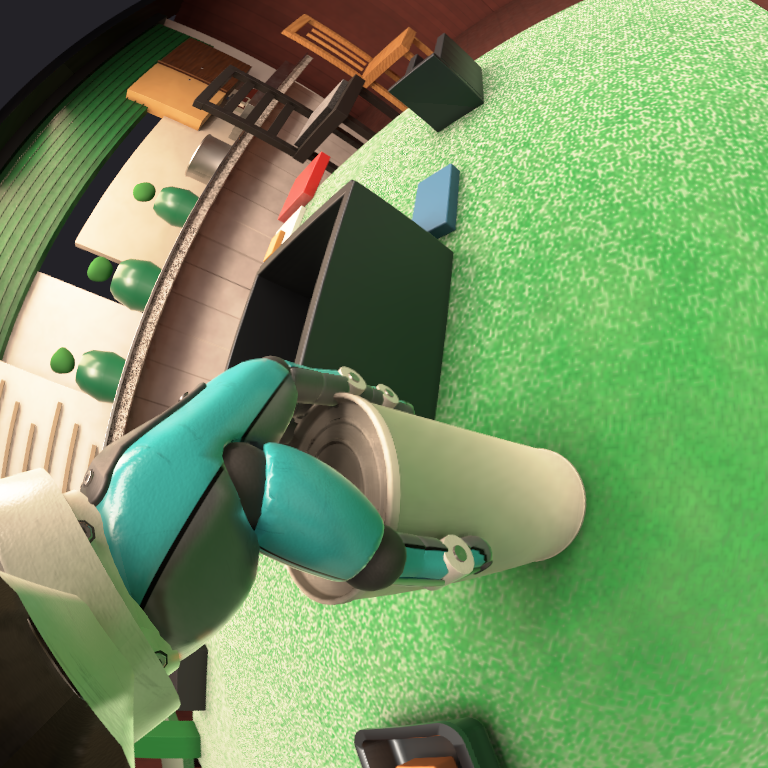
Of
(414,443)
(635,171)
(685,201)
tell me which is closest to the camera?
(414,443)

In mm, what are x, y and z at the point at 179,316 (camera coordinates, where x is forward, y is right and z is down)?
(1541, -1001, -330)

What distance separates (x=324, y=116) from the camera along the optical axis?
3.847ft

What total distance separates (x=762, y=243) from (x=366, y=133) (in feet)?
4.929

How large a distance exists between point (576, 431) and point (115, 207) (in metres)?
2.692

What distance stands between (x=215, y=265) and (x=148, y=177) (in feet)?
3.710

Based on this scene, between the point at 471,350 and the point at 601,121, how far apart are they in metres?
0.226

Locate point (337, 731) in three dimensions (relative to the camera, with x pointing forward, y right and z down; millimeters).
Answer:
(208, -41, 306)

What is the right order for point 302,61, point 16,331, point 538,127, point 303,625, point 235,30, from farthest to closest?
point 235,30 > point 302,61 > point 16,331 > point 303,625 > point 538,127

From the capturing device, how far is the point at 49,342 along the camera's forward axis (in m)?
1.458

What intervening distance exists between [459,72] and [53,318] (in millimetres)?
2375

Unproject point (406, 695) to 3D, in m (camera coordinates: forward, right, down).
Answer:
(0.183, 0.016, 0.216)

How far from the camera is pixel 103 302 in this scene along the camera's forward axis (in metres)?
1.703

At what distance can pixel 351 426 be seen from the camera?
101 mm

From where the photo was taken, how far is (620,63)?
185mm

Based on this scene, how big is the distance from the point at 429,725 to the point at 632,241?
0.302 m

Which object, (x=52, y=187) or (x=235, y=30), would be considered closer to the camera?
(x=52, y=187)

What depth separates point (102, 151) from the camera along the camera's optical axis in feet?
5.129

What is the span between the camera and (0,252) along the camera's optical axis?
114.9 cm

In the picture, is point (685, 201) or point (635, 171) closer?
point (685, 201)

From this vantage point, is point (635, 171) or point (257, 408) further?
point (635, 171)

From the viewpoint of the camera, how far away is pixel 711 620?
8.3 cm

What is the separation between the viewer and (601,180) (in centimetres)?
19.2
